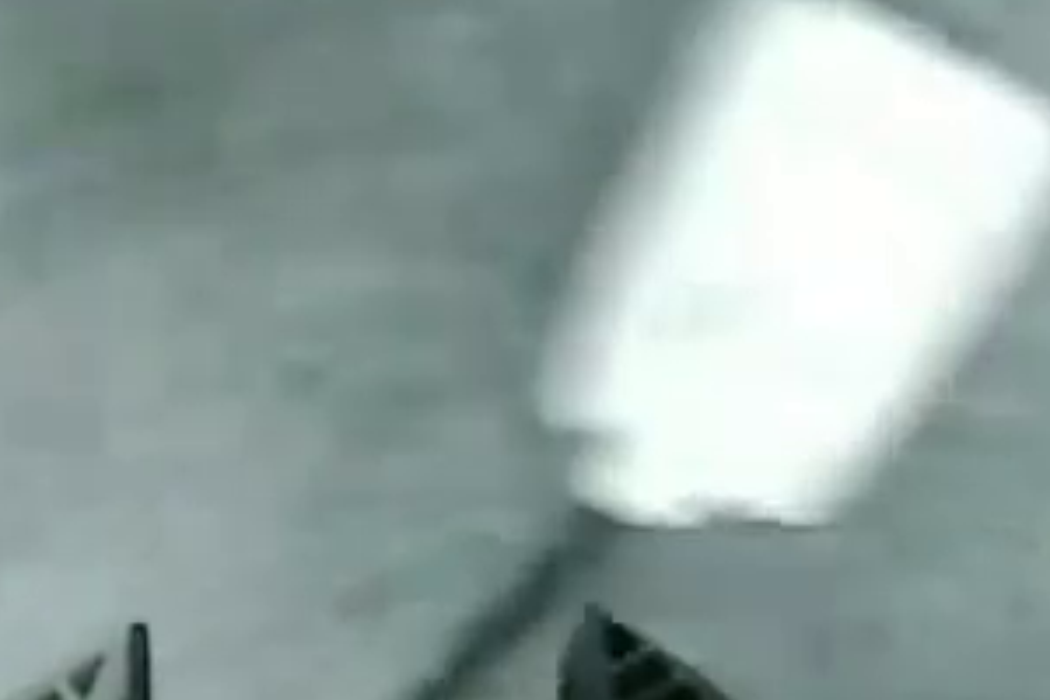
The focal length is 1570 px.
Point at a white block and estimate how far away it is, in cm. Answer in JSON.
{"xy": [810, 257], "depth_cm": 15.5}
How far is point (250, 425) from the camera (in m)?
0.184
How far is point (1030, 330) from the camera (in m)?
0.174
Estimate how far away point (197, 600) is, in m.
0.189
